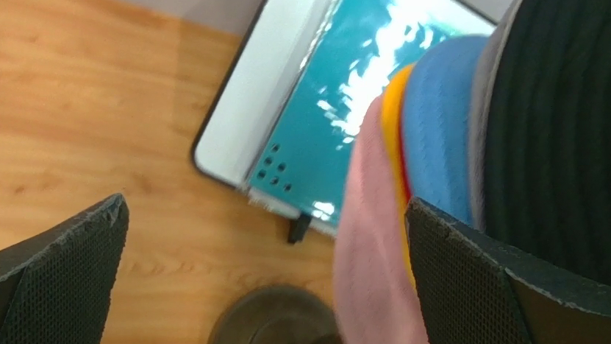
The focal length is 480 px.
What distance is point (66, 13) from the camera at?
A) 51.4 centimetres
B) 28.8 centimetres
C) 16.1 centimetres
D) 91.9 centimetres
A)
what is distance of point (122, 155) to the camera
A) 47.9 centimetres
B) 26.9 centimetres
A)
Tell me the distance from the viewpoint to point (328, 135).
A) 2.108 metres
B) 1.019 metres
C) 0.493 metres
C)
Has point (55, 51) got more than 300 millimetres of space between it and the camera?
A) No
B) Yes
B)
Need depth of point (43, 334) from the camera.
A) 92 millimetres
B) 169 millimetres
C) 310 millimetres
A)
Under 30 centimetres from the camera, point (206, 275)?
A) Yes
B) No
B)
